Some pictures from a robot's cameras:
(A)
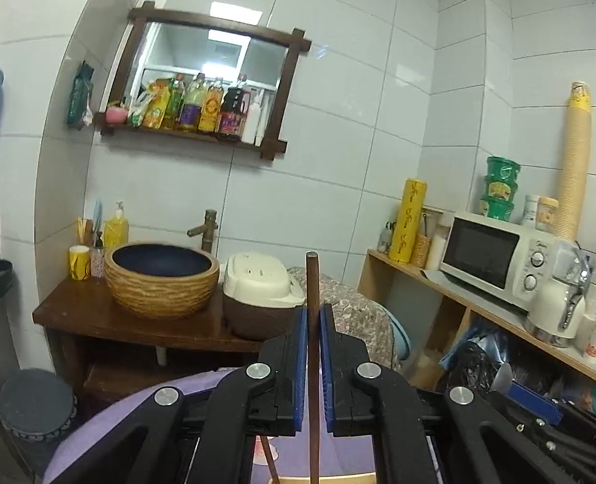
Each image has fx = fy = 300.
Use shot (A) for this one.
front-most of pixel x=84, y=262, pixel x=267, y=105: pixel x=84, y=262
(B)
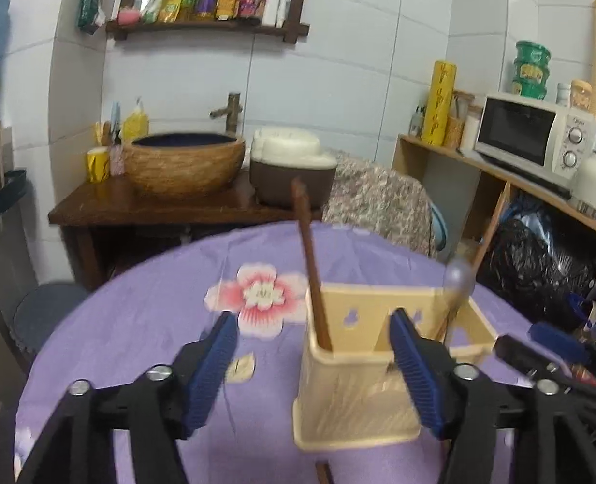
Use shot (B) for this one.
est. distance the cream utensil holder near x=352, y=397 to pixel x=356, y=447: 106 millimetres
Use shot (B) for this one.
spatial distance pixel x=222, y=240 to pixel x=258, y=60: 807 millimetres
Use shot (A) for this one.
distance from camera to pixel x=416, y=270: 1116 millimetres
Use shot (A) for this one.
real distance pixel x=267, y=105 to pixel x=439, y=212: 836 millimetres
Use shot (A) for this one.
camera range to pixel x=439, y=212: 1144 millimetres
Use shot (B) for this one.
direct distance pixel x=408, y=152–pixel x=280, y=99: 636 millimetres
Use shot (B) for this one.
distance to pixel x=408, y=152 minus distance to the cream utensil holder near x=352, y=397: 1085 millimetres
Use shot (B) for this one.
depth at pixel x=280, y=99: 1059 millimetres
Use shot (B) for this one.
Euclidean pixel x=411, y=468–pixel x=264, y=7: 1213 millimetres
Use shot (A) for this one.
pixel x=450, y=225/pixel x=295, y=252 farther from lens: pixel x=295, y=252
